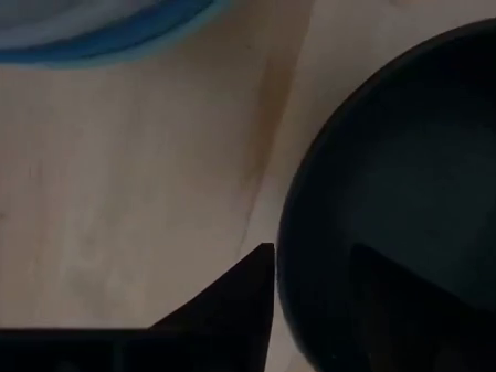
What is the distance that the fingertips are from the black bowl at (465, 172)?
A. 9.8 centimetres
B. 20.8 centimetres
A.
